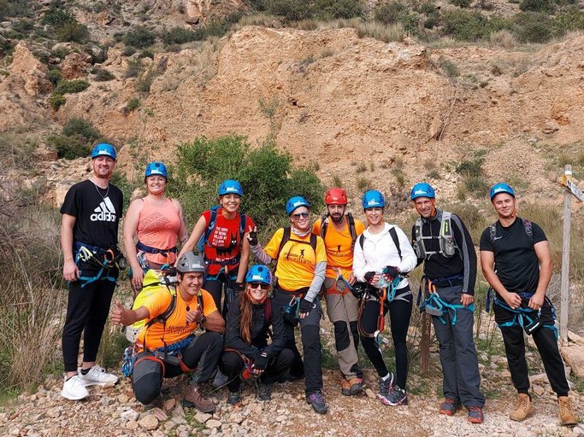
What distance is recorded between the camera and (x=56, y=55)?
85.9 feet

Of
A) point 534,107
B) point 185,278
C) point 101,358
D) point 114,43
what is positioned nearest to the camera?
point 185,278

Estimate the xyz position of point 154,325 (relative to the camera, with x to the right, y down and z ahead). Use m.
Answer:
(-1.16, 0.90, 3.55)

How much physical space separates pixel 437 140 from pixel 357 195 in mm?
3665

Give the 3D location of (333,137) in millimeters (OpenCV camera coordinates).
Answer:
(1470, -2832, 14779)

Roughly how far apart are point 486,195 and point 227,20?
23.0 metres

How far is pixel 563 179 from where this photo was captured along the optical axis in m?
4.62

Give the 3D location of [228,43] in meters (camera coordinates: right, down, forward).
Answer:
(-2.51, -6.97, 16.75)

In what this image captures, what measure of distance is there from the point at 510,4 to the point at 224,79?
2406 cm

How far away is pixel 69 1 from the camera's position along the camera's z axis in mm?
36263

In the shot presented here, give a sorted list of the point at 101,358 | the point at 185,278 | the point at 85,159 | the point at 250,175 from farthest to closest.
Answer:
the point at 85,159, the point at 250,175, the point at 101,358, the point at 185,278

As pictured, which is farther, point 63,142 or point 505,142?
point 63,142

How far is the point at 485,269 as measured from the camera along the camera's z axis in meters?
3.68

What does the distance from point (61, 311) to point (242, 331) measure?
6.91 feet

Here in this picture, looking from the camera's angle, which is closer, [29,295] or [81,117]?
[29,295]

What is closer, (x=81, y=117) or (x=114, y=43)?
(x=81, y=117)

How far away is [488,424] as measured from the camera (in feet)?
11.8

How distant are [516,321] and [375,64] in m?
13.0

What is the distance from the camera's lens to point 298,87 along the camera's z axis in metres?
15.7

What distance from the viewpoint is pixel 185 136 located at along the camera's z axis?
17063mm

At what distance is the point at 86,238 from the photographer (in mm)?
3730

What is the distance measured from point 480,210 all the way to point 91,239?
1070cm

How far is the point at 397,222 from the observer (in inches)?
475
